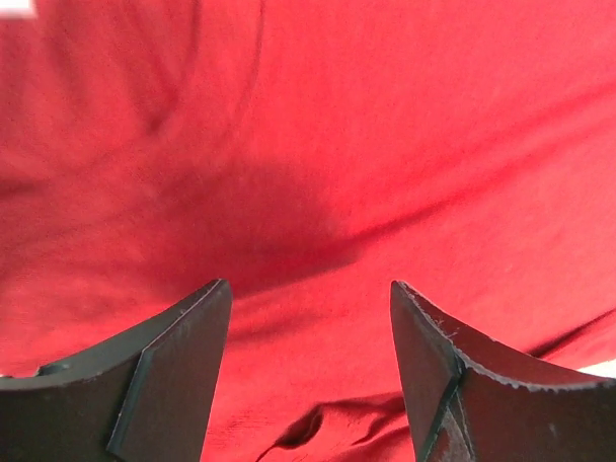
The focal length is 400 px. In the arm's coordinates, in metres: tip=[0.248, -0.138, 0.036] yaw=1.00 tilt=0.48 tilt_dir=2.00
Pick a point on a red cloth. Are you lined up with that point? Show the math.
Red cloth: at (314, 140)
Where the gripper would land: (293, 251)
Error right in the image ≈ 0.010 m
Error up in the image ≈ 0.048 m
Image right, in the arm's axes = (cos(yaw), sin(yaw)) = (cos(1.00), sin(1.00)) = (0.540, 0.841)
Image up, in the arm's axes = (-sin(yaw), cos(yaw)) = (-0.841, 0.540)
Move = error right * image right + error up * image up = 0.010 * (0.540, 0.841) + 0.048 * (-0.841, 0.540) = (-0.035, 0.034) m
Goal = tip + move = (0.248, -0.138) + (-0.035, 0.034) = (0.213, -0.104) m
Distance to move = sqrt((-0.035)^2 + 0.034^2) = 0.049 m
Lined up (within 0.02 m)? 0.049 >= 0.02, so no
